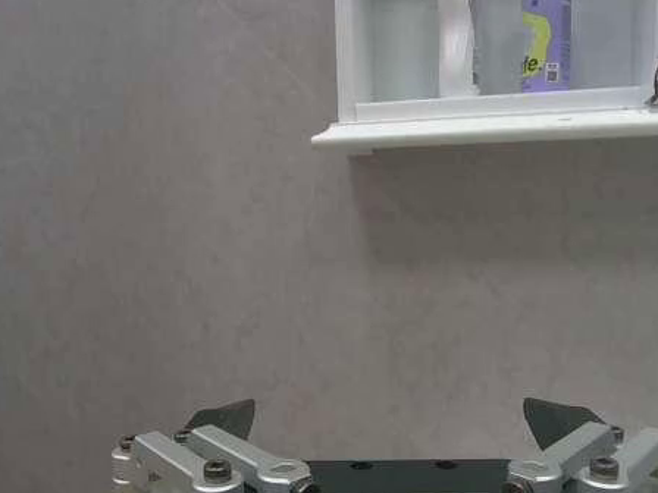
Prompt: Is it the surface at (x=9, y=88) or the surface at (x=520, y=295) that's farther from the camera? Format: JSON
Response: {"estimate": "surface at (x=9, y=88)"}

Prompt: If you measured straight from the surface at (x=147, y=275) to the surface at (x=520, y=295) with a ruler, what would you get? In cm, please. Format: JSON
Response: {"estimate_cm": 45.8}

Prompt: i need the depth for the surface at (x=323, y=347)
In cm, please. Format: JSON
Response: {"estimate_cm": 68.3}

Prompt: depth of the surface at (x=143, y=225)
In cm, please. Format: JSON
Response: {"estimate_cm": 73.9}

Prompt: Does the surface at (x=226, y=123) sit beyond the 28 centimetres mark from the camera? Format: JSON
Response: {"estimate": true}

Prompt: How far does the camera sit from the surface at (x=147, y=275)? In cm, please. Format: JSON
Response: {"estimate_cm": 74.4}

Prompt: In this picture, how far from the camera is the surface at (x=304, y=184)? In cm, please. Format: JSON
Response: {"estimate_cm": 67.3}

